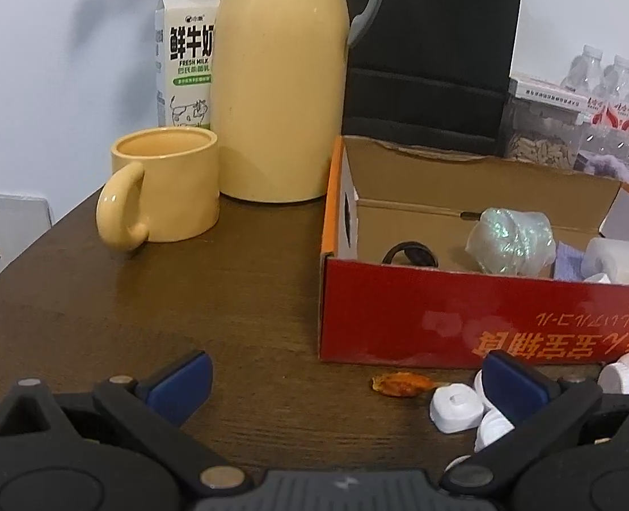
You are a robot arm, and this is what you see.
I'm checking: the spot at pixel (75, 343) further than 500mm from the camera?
Nope.

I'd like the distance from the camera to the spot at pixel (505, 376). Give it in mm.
Somewhere near 118mm.

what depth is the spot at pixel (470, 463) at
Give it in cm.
Looks like 6cm.

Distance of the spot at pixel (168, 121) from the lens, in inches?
19in or so.

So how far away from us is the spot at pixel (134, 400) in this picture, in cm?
8cm or so.

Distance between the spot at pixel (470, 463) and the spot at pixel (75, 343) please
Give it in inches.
The distance is about 10in.

